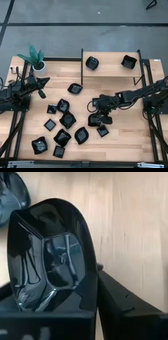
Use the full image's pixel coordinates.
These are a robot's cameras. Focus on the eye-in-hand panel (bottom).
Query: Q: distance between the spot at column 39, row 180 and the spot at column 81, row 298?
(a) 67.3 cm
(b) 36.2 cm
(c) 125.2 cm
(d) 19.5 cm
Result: d
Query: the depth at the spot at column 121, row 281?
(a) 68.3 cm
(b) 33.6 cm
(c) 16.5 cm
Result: c
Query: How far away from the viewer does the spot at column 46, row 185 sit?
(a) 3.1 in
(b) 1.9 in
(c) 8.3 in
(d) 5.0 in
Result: c
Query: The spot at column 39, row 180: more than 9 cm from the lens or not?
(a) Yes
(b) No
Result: a
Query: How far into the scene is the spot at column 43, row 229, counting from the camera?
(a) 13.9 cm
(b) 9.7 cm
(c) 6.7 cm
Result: a
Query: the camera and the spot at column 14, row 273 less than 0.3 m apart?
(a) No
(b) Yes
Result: b
